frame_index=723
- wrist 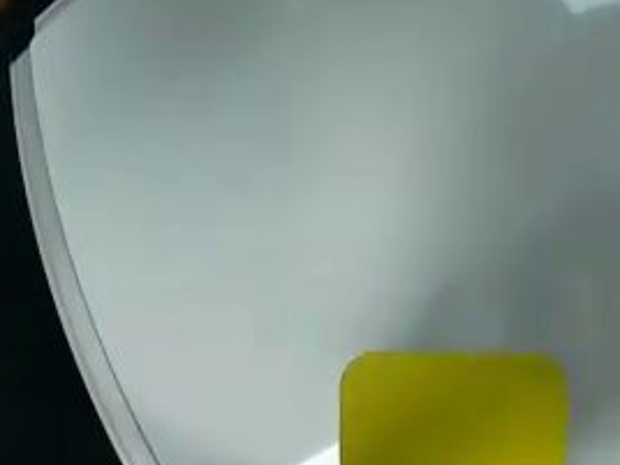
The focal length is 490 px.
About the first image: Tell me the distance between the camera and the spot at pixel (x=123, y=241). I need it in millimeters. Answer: 197 mm
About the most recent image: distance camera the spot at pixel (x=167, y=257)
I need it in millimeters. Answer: 189 mm
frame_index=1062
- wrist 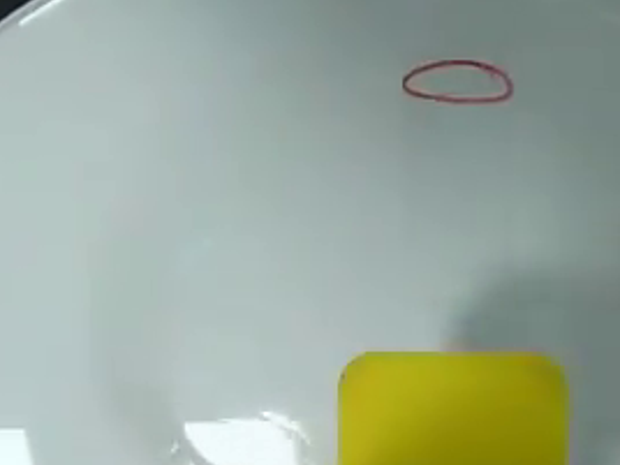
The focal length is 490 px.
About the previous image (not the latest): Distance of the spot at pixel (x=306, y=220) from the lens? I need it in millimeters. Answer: 176 mm
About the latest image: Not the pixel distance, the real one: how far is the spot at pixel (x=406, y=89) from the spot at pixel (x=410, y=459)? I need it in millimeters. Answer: 146 mm
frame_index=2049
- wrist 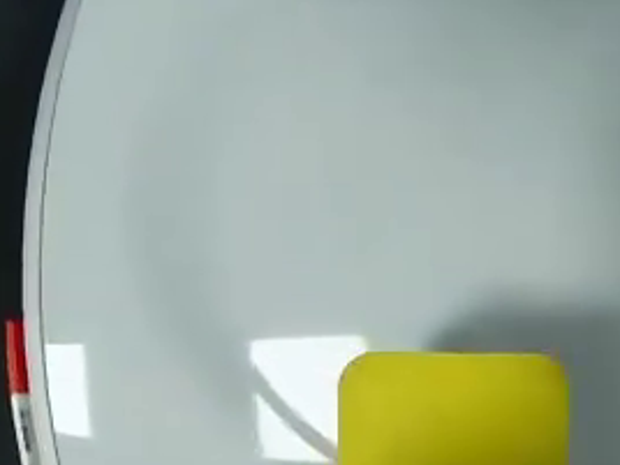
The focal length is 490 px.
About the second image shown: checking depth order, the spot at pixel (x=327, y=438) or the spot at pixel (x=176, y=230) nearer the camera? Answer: the spot at pixel (x=327, y=438)
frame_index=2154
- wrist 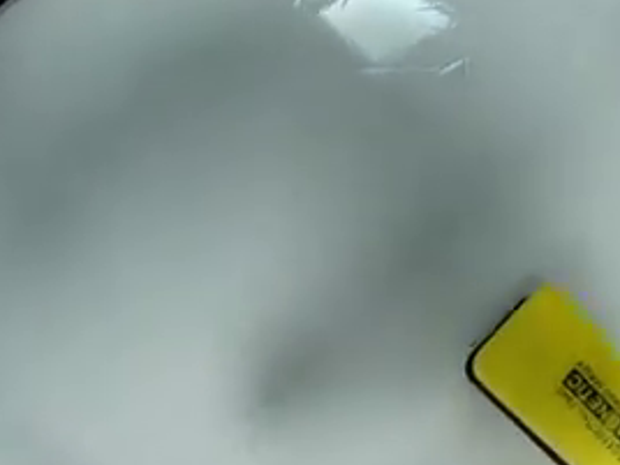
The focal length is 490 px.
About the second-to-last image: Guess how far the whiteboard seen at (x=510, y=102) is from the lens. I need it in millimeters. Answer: 143 mm
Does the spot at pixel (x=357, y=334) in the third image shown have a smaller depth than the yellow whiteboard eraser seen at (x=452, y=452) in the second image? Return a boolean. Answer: false
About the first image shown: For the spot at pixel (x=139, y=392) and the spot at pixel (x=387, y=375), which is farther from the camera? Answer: the spot at pixel (x=139, y=392)
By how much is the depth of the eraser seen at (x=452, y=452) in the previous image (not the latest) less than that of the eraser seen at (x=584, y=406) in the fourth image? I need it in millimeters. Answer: 74 mm
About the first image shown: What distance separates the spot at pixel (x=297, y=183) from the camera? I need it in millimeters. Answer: 180 mm
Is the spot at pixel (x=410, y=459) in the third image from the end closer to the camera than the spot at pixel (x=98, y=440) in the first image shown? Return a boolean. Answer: true
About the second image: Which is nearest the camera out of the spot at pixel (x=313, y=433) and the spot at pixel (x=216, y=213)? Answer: the spot at pixel (x=313, y=433)
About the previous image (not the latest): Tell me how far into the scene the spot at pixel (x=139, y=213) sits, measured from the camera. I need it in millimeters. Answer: 195 mm
